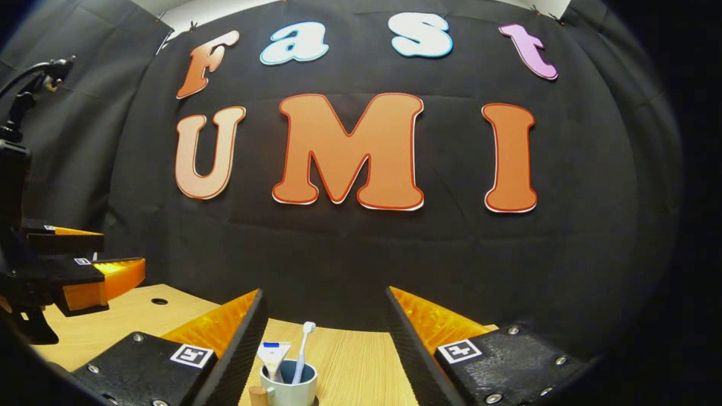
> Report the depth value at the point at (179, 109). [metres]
0.652 m.
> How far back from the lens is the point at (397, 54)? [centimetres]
56.0 cm.
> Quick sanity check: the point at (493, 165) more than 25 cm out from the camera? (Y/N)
Y.
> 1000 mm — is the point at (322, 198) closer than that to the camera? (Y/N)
Y.
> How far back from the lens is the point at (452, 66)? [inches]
20.9 in.
